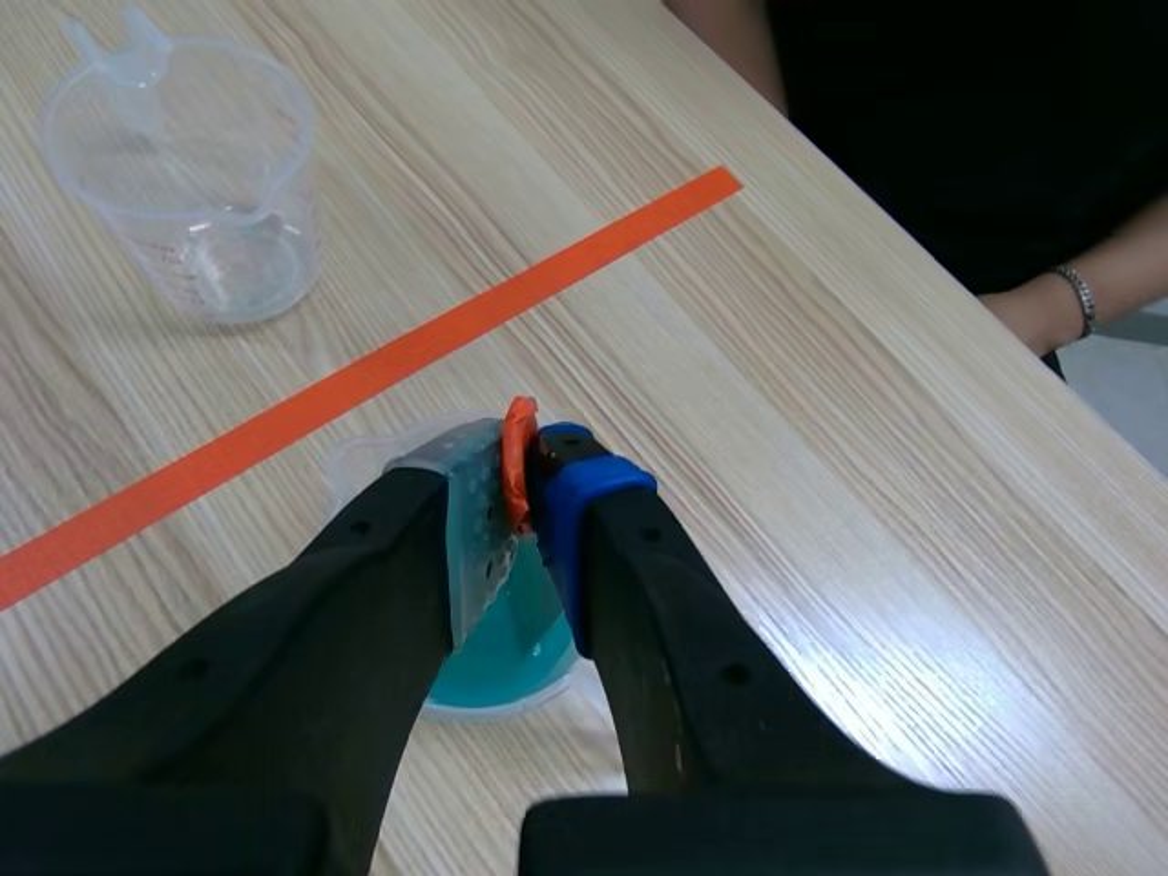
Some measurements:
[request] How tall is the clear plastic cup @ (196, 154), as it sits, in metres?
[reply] 0.084
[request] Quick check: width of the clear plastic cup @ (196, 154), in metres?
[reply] 0.090
